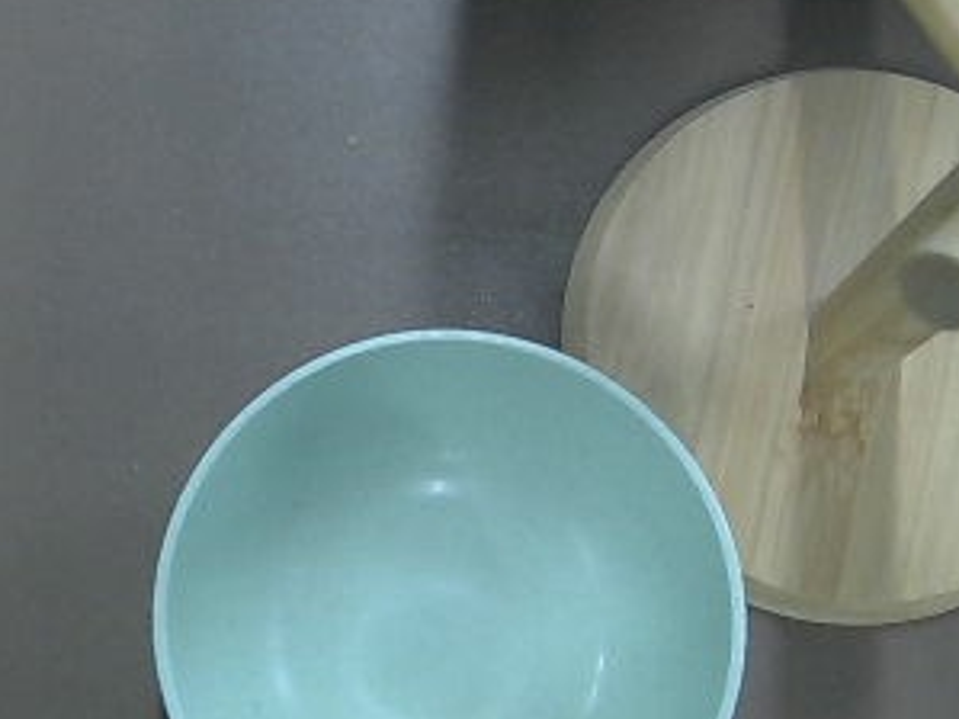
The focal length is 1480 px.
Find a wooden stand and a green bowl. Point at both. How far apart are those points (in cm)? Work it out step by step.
Wooden stand: at (803, 271), depth ≈ 39.1 cm
Green bowl: at (447, 614), depth ≈ 38.3 cm
Difference in the image plane ≈ 13.0 cm
Depth difference = 39.1 - 38.3 = 0.8 cm
Distance = sqrt(difference in the image plane^2 + depth difference^2) = sqrt(13.0^2 + 0.8^2) = 13.0 cm
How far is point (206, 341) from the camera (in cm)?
40.4
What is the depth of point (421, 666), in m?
0.381
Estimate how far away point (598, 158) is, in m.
0.408
